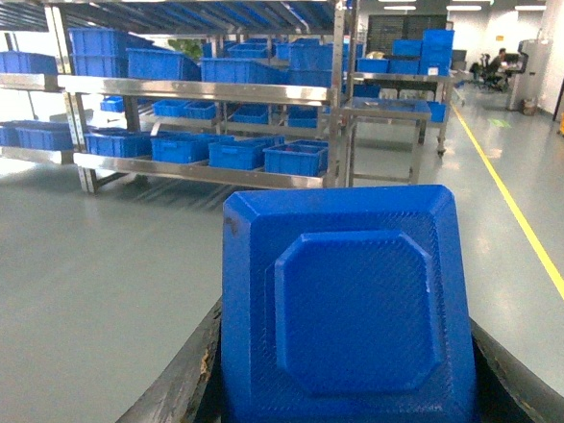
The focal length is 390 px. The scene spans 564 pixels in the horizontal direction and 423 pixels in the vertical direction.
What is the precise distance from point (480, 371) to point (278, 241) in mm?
44

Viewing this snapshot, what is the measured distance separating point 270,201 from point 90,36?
8.284 feet

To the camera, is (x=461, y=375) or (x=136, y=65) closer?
(x=461, y=375)

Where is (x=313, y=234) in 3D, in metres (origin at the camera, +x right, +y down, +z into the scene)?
(0.006, 0.004, 0.068)

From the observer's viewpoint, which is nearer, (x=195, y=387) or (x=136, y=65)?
(x=195, y=387)

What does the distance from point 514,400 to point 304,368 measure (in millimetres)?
34

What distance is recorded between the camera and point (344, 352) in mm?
66

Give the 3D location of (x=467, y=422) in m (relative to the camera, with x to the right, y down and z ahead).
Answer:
(0.033, 0.038, 0.067)

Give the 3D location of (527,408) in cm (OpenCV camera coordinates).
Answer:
(3.8, 3.1, 5.8)

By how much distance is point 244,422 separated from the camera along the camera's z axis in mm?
67

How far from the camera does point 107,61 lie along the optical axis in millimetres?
2181

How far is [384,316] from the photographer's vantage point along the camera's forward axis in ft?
0.217

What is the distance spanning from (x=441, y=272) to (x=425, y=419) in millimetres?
26

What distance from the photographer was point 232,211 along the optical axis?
0.237ft

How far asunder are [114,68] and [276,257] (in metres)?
2.435

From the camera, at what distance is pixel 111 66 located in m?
2.183

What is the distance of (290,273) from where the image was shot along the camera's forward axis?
2.61 inches

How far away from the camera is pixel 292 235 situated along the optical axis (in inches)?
2.70

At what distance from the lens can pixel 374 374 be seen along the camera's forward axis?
0.066 metres

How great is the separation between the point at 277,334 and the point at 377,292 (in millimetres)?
18

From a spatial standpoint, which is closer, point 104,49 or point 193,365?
point 193,365
